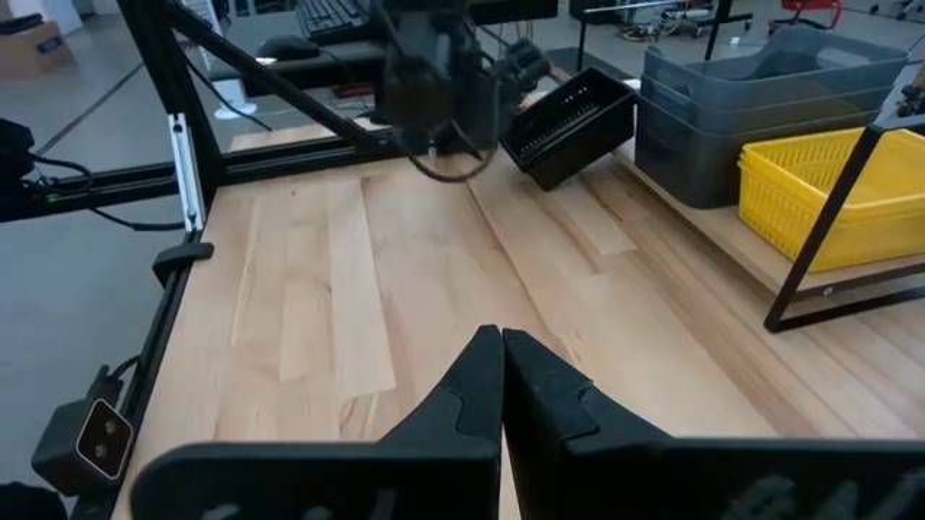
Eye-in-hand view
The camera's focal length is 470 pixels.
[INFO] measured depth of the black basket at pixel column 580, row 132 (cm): 55
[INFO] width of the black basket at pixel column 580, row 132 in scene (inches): 6
